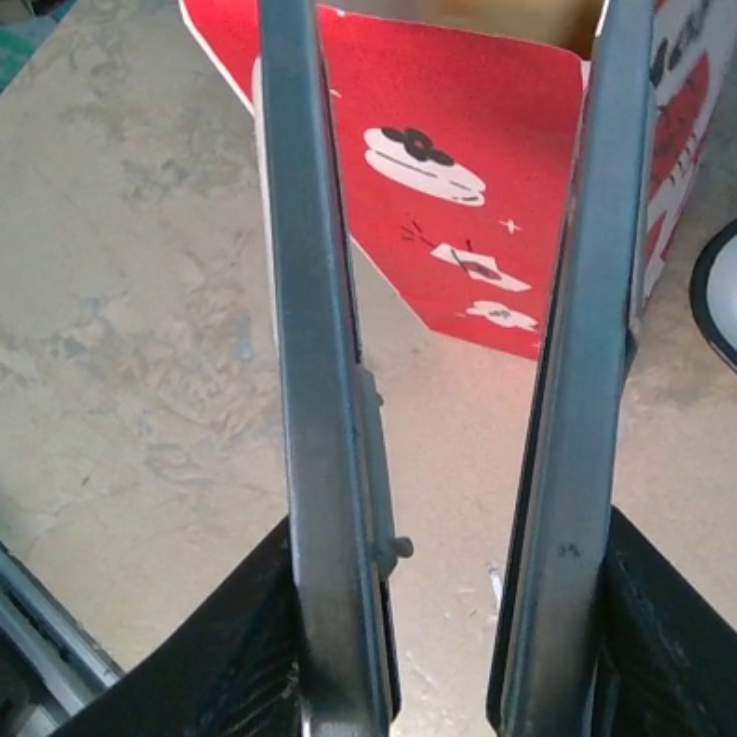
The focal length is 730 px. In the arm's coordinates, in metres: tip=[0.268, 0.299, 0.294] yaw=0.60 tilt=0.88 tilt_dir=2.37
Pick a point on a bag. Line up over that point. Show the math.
Bag: pixel (455, 121)
Going straight down, the gripper lands at: (591, 568)
Offset right in the image ≈ -0.013 m
Offset up in the image ≈ 0.105 m
Image right, in the arm's axes = (cos(yaw), sin(yaw)) = (cos(0.60), sin(0.60)) = (0.825, 0.565)
Image up, in the arm's axes = (-sin(yaw), cos(yaw)) = (-0.565, 0.825)
Move = offset right × image right + offset up × image up = -0.013 × (0.825, 0.565) + 0.105 × (-0.565, 0.825) = (-0.070, 0.079) m
New position = tip + move = (0.268, 0.299) + (-0.070, 0.079) = (0.198, 0.378) m
Length of the move = √((-0.070)² + 0.079²) = 0.106 m
Lined up to begin with (within 0.02 m)? 0.106 ≥ 0.02, so no
